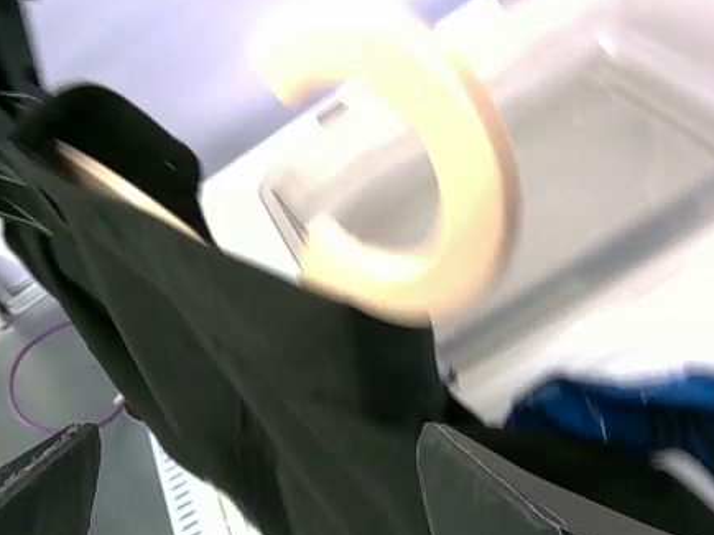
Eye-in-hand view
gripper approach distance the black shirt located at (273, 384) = 0.04 metres
